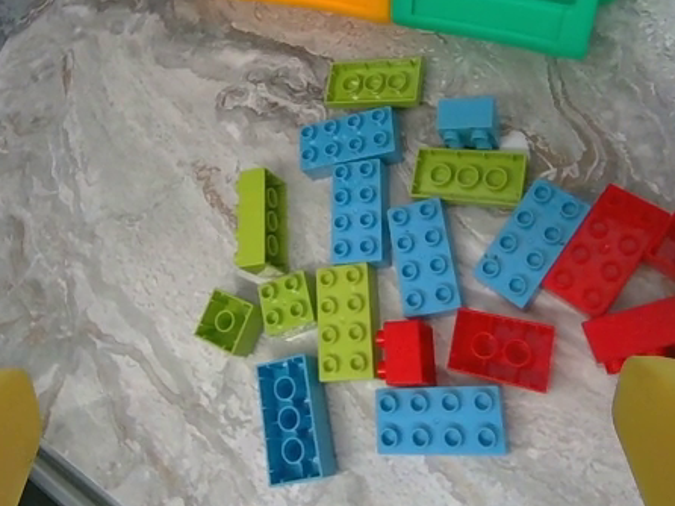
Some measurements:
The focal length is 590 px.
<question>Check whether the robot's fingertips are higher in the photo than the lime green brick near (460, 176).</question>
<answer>No.</answer>
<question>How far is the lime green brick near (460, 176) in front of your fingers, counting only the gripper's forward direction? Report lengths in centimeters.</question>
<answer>24.3 cm.</answer>
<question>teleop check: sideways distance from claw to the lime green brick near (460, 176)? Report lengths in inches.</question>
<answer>Right 3.3 in.</answer>
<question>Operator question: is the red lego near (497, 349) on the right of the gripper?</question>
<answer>Yes.</answer>
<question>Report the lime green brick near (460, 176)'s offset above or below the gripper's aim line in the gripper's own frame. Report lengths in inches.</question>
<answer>Down 3.2 in.</answer>
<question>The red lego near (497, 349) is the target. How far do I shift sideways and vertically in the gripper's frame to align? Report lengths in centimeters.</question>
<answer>Right 8.7 cm and down 13.3 cm.</answer>
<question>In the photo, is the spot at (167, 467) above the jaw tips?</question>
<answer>No.</answer>
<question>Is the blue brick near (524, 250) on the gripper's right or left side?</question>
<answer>Right.</answer>
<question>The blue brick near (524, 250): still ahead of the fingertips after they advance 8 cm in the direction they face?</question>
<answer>Yes.</answer>
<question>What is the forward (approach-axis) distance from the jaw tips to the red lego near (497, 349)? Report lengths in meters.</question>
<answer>0.156 m.</answer>
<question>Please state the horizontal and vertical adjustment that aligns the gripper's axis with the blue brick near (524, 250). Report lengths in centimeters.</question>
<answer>Right 10.6 cm and down 9.8 cm.</answer>
